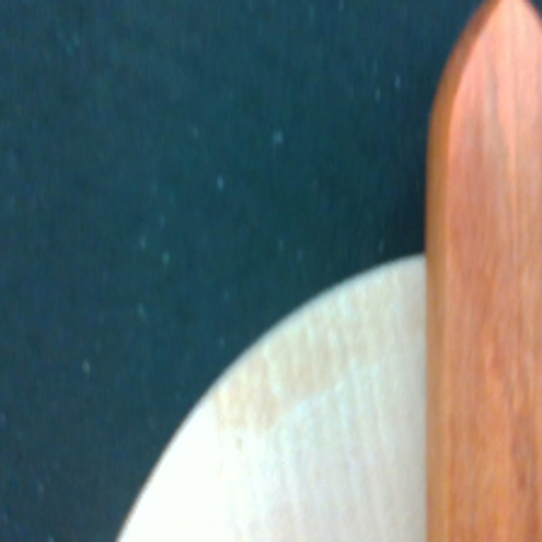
[request] How far is the point at [8, 160] from the point at [185, 105], in centimeters?
[reply] 2.8
[request] Does the gap between the lens and the point at [81, 509] exceed 4.6cm? Return a boolean.
[reply] true
[request] depth of the point at [223, 436]
Answer in centimeters.
[reply] 8.4
[request] Find the depth of the point at [381, 330]. Answer in centimeters.
[reply] 8.4
[request] Give the depth of the point at [185, 105] relative to the camera. Answer in centimeters.
[reply] 9.3
[request] Report the point-to-point distance between the point at [107, 226] and the point at [223, 436]. Answer in centimeters.
[reply] 2.9
